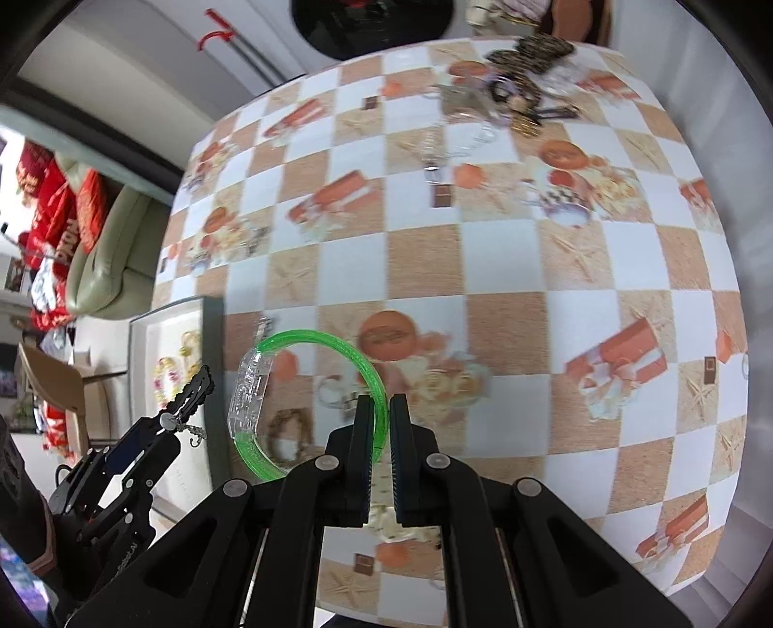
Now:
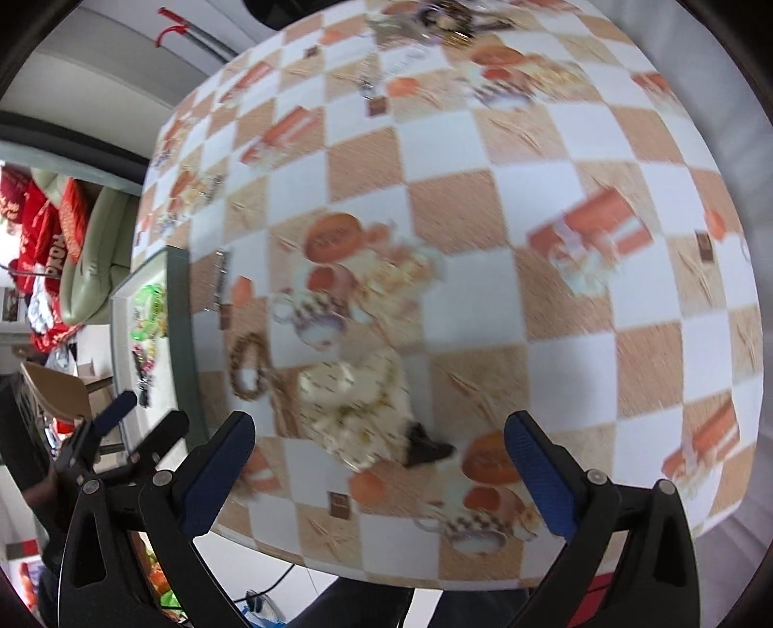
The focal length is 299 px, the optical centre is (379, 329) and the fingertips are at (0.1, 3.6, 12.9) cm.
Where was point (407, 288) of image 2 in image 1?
[454, 399]
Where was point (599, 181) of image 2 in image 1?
[635, 312]
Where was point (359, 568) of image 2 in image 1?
[373, 614]
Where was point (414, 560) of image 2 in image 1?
[424, 610]
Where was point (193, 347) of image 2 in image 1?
[224, 404]
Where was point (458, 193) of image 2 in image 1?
[512, 314]
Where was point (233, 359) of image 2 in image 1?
[271, 428]
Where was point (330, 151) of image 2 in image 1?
[389, 237]
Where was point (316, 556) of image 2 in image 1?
[332, 600]
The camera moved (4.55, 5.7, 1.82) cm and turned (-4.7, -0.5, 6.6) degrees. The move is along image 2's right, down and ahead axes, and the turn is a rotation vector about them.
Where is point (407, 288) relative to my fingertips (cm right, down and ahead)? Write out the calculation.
Match in image 1: (454, 399)
Lens distortion: small
Corrected for the turn = (454, 399) rotated by (4.7, 0.5, -6.6) degrees = (462, 365)
Parallax in y = 365 - 288 = 77 px
Pixels from centre = 365 - 329 = 36 px
Depth = (focal length * move down - pixels from centre * move ahead) / parallax = (299 * 5.7 - 36 * 1.82) / 77 = (1704.3 - 65.52) / 77 = 1638.78 / 77 = 21.3 cm
Right of the camera = (x - centre x) * depth / focal length = (407 - 379) * 21.3 / 299 = 2.0 cm
Down from the camera = (y - centre y) * depth / focal length = (288 - 329) * 21.3 / 299 = -2.9 cm
Offset = (right, down, depth) - fingertips = (2.0, -2.9, 21.3) - (0.1, 3.6, 12.9) = (1.9, -6.5, 8.4) cm
Between the fingers? no
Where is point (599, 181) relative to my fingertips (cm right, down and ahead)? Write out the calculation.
Match in image 1: (635, 312)
Lens distortion: too large to triangulate
Depth by eye ≈ 15.5 cm
Right of the camera ≈ 16.4 cm
Down from the camera ≈ -11.0 cm
Offset = (right, down, depth) - fingertips = (16.4, -11.0, 15.5) - (0.1, 3.6, 12.9) = (16.3, -14.6, 2.6) cm
Between the fingers? no
